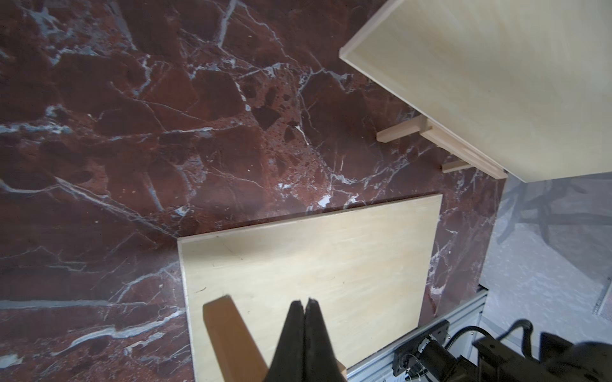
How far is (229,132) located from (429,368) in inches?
24.84

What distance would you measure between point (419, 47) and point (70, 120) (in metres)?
0.27

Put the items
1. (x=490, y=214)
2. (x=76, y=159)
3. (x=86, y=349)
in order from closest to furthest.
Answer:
(x=76, y=159)
(x=86, y=349)
(x=490, y=214)

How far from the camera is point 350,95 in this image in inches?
11.02

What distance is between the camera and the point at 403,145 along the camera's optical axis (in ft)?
1.14

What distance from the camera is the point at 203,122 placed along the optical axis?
209 millimetres

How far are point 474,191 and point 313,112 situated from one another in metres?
0.45

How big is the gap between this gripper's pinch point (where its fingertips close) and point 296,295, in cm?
22.7

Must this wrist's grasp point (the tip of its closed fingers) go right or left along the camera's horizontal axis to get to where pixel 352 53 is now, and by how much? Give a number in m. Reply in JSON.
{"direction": "right", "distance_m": 0.037}

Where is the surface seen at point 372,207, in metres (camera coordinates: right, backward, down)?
(0.106, -0.335, 0.026)

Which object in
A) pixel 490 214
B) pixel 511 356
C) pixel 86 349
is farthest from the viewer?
pixel 490 214

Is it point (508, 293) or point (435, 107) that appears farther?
point (508, 293)

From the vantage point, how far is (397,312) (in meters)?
0.44

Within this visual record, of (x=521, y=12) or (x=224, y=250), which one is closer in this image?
(x=521, y=12)

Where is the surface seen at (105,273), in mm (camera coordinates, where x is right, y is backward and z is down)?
(-186, -200, 73)

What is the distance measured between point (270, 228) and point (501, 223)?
727 mm

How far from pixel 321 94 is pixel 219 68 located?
0.381ft

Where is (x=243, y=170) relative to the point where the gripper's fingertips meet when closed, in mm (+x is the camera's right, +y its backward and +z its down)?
(-68, -142, -71)

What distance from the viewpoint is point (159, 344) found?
0.785 ft

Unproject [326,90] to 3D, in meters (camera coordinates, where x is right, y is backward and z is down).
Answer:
(0.026, -0.262, -0.114)

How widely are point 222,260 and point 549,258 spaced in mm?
791

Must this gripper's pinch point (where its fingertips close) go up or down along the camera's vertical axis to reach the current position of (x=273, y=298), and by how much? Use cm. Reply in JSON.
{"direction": "down", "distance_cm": 8.6}

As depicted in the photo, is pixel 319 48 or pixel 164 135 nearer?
pixel 164 135

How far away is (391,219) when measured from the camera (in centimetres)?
36.3

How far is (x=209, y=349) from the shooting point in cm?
26.1

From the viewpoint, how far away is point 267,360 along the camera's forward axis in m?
0.31

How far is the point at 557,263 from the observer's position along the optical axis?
21.24 inches
